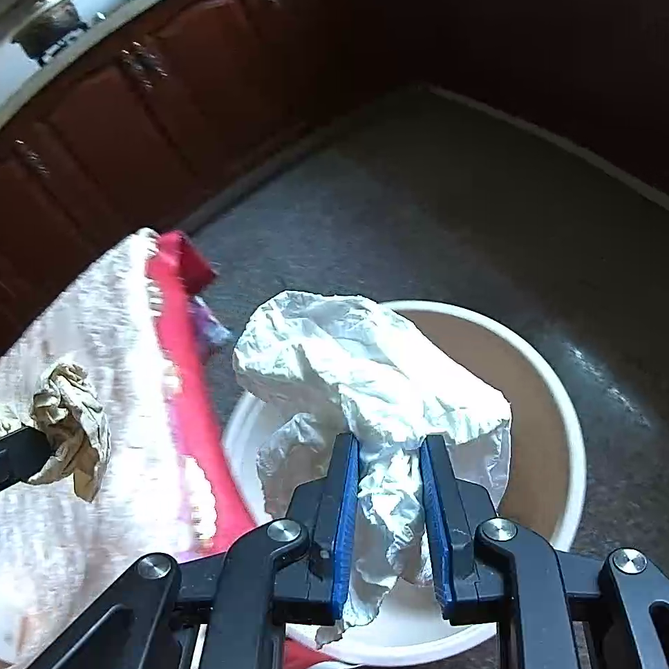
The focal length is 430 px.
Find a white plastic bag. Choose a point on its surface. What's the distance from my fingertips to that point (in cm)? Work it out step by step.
Where the fingertips would meet: at (383, 459), depth ≈ 12.9 cm
White plastic bag: at (340, 363), depth ≈ 14.6 cm
Ahead = object depth − fingertip depth = 14.6 − 12.9 = 1.7 cm
Right of the fingertips ≈ -1.5 cm
Down from the fingertips ≈ -2.9 cm
Total distance = √(ahead² + right² + down²) = √(1.7² + (-1.5)² + (-2.9)²) = 3.7 cm
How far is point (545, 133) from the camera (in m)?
1.061
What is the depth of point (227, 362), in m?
1.002
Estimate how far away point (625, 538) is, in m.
0.556
